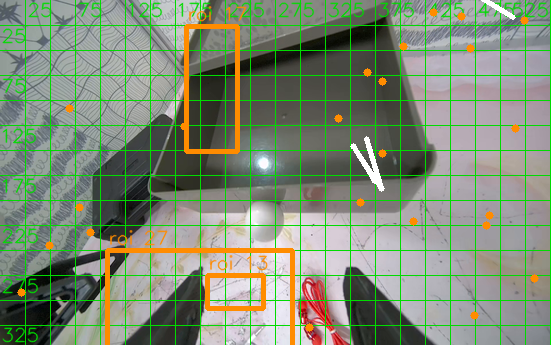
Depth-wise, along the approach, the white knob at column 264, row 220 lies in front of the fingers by 4 centimetres.
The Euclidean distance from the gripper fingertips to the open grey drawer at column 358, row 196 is 6 centimetres.
